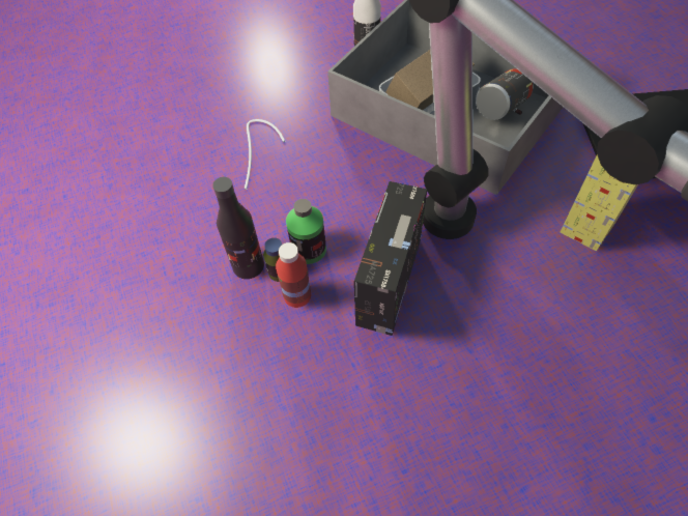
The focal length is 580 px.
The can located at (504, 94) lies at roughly 115.0 centimetres from the camera.
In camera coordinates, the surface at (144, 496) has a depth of 84.3 centimetres.
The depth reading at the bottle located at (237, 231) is 92.7 centimetres.
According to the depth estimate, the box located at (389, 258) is 88.1 centimetres from the camera.
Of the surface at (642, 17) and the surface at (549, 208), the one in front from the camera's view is the surface at (549, 208).
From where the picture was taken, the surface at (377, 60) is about 131.2 centimetres away.
